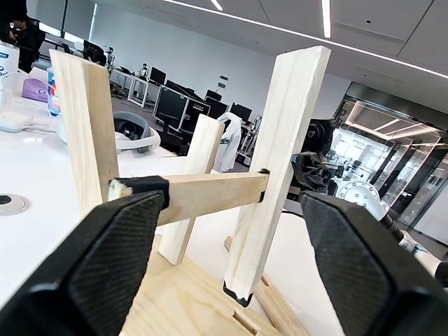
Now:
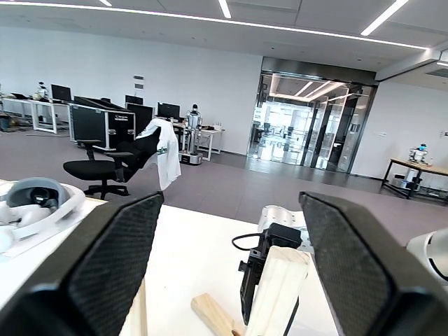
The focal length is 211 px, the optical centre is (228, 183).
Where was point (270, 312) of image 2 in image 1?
hidden
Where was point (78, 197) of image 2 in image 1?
[156, 138]
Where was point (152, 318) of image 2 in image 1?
[190, 238]
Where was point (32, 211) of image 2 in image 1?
[120, 135]
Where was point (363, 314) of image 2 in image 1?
on the gripper
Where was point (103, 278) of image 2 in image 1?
on the gripper
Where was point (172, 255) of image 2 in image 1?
hidden
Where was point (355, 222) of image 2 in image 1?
on the gripper
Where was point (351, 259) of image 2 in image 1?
on the gripper
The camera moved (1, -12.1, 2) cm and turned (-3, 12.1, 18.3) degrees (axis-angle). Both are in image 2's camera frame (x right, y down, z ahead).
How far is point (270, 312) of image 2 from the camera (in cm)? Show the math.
Same point in image 1: hidden, so can't triangulate
Estimated depth ≈ 20.6 cm
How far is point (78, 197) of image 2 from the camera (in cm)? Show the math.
Same point in image 1: (156, 138)
Lens distortion: small
Corrected for the turn = (156, 138) rotated by (3, -12.1, -18.3) degrees = (87, 157)
Parallax in y = 157 - 197 = -40 px
Pixels from centre = 157 - 183 = -26 px
Depth = (focal length · move down - pixels from centre · move ahead) / parallax = (211 · (-12.1) - (-26) · 2) / (-40) = (-2553.1 - (-52)) / (-40) = -2501.1 / (-40) = 62.5 cm
